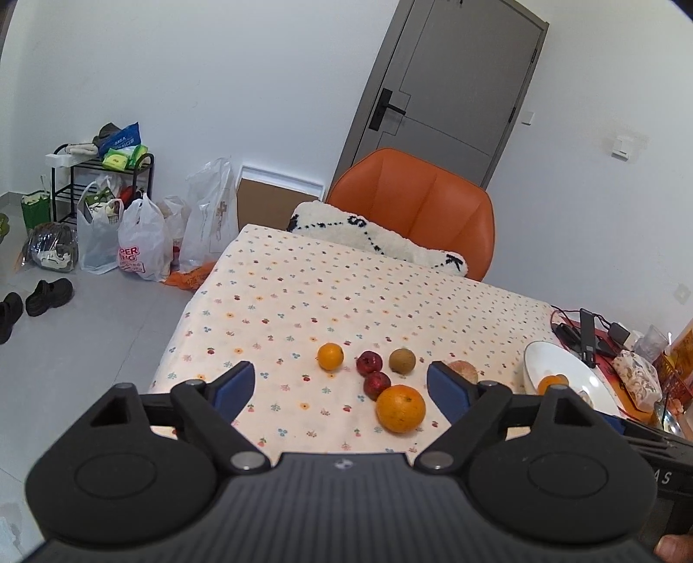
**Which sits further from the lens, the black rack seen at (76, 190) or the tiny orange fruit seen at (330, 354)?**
the black rack

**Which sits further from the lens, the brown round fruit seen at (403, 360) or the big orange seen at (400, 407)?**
the brown round fruit

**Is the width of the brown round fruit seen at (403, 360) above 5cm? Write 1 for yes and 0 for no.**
0

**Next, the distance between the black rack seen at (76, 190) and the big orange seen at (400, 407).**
213cm

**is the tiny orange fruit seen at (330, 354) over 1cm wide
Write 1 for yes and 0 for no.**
1

